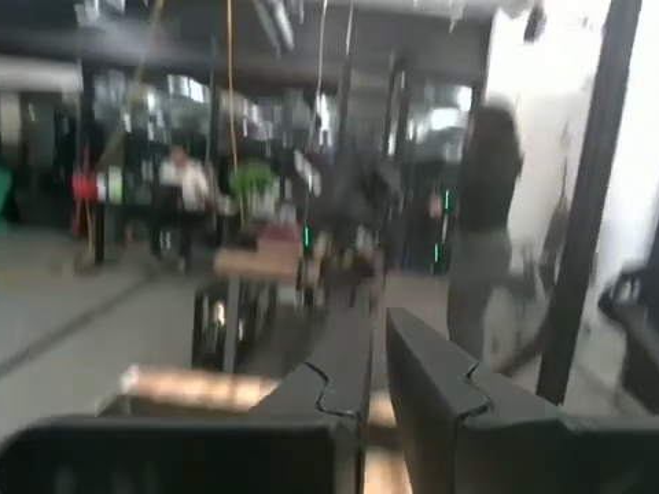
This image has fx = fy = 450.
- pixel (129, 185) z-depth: 4.0 metres
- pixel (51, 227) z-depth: 4.2 metres
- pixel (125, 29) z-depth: 3.8 metres
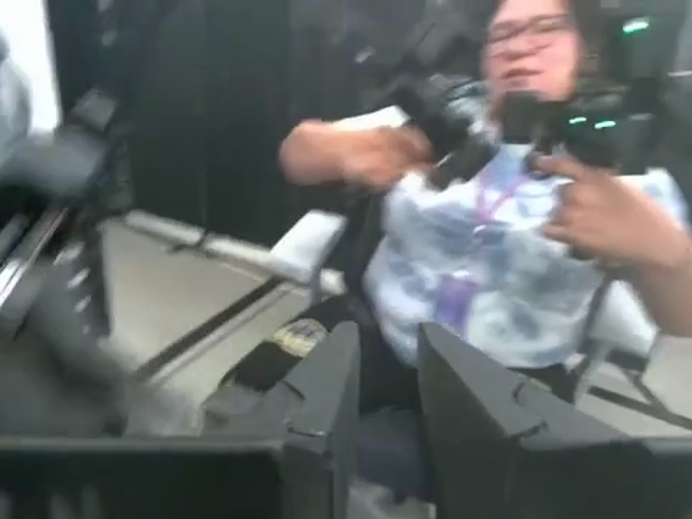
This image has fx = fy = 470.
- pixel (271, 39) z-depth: 1.9 metres
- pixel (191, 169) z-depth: 2.3 metres
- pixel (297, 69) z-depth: 1.9 metres
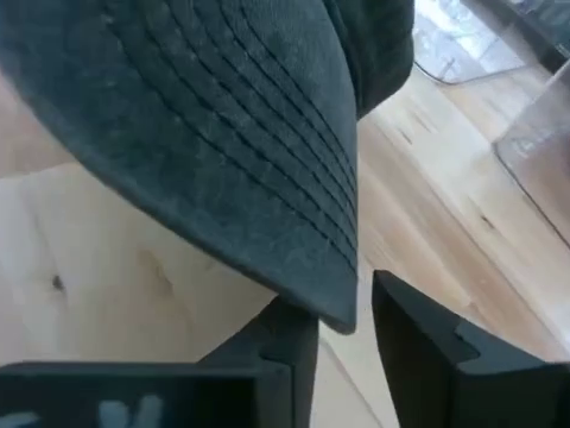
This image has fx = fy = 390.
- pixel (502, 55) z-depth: 0.4 metres
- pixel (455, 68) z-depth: 0.3 metres
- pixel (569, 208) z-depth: 0.3 metres
